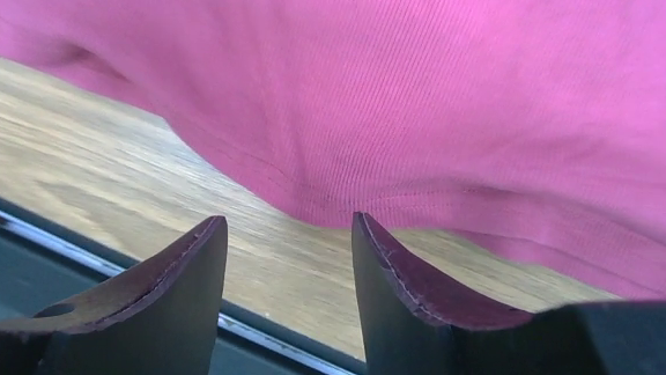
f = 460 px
Prompt: If a vertical crop line were drawn between the hem @ x=393, y=198 and the metal rail @ x=279, y=337, which side, left or right, should you keep to retain the metal rail @ x=279, y=337? Format: JSON
Response: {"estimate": "left"}

Prompt: In a left-right flipped copy of this picture, which side would the hem @ x=393, y=198 be on relative to the metal rail @ x=279, y=337, right or left? Format: JSON
Response: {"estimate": "left"}

